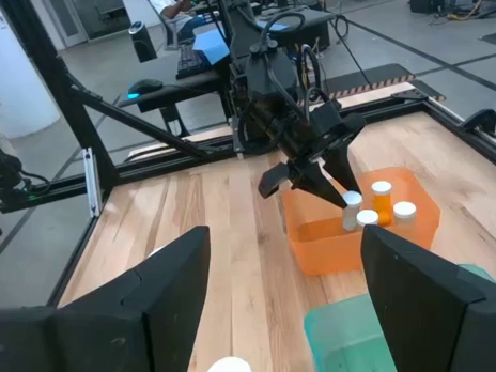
Tell me which way, left or right, the TCP should go for the round white cap at (403, 207).
=> right
Tell me which way, left or right, the TCP should go for the orange bin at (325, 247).
=> right
How far in front of the tool tip does the round white cap at (403, 207) sit along the gripper's pointing direction, ignoring sideways offset in centimetres? Digits only.
=> 30.3
